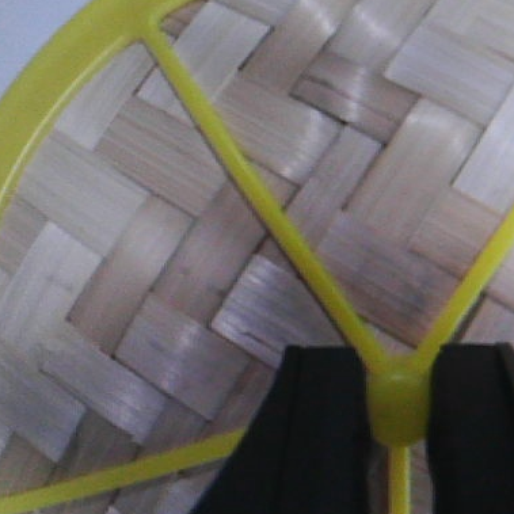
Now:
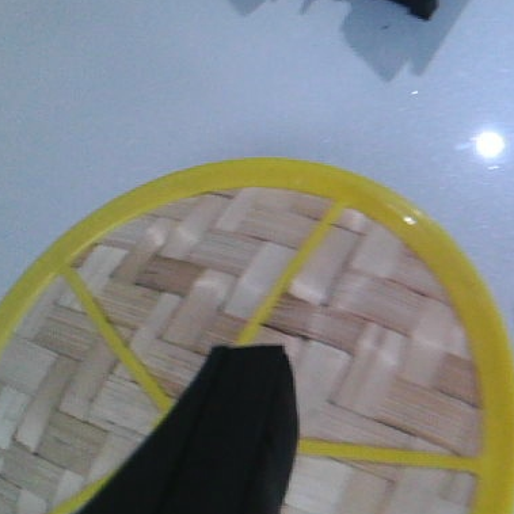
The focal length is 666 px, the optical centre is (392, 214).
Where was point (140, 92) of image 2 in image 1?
out of view
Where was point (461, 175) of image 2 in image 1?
hidden
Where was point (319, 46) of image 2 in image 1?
out of view
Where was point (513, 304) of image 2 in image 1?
hidden
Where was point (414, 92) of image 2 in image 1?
hidden
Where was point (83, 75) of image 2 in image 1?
out of view
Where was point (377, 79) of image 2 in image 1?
hidden
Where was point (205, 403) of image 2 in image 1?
on the gripper
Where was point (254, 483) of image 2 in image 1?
on the gripper
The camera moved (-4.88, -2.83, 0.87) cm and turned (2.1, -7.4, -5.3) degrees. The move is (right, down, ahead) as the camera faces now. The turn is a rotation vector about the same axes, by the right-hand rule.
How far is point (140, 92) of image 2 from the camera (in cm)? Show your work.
Same point in image 1: out of view, so can't triangulate
Estimated depth ≈ 45.7 cm
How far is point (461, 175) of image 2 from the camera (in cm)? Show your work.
Same point in image 1: hidden, so can't triangulate
Estimated depth ≈ 40.9 cm
